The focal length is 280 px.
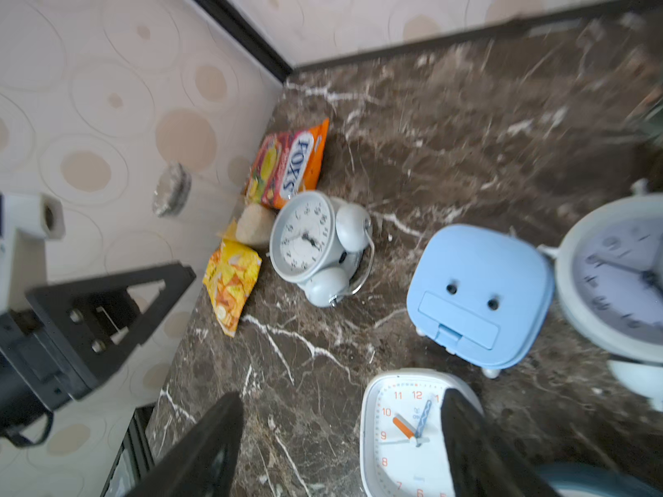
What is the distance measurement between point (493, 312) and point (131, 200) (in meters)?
0.561

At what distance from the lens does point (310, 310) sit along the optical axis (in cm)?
35.5

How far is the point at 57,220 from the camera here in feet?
0.749

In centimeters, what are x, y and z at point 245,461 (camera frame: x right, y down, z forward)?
(-10.9, 25.3, 36.0)

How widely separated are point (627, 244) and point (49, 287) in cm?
34.3

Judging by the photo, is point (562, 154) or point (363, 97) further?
point (363, 97)

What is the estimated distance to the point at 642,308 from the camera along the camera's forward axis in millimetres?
150

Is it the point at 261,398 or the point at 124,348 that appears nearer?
the point at 124,348

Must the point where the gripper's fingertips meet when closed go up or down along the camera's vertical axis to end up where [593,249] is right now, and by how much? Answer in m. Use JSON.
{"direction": "up", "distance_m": 0.049}

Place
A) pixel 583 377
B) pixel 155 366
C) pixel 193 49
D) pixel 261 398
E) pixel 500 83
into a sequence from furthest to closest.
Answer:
pixel 155 366, pixel 193 49, pixel 261 398, pixel 500 83, pixel 583 377

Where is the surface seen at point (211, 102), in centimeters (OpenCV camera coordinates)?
(-22.6, -25.7, 53.3)

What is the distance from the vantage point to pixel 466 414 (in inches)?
3.04

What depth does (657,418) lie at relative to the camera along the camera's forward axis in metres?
0.156

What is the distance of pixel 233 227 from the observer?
1.367ft

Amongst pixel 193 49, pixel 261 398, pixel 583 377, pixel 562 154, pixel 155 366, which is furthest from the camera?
pixel 155 366

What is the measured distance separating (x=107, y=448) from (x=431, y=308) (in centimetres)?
72.2

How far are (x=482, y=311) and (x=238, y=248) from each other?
0.344 metres

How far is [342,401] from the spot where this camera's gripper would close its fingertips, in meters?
0.220

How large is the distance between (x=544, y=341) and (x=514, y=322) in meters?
0.042

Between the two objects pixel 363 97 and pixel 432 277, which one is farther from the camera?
pixel 363 97

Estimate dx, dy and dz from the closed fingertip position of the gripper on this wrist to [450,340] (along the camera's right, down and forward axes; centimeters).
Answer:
(8.6, 1.4, 11.1)

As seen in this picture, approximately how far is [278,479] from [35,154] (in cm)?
51.9

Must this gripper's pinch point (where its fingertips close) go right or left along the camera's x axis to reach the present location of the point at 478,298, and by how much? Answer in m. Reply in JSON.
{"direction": "right", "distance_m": 0.103}

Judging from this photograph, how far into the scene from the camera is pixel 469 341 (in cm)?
19.5

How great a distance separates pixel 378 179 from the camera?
336mm

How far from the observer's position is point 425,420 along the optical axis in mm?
206

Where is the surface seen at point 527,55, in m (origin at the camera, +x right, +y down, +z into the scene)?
(0.188, -0.172, 0.258)
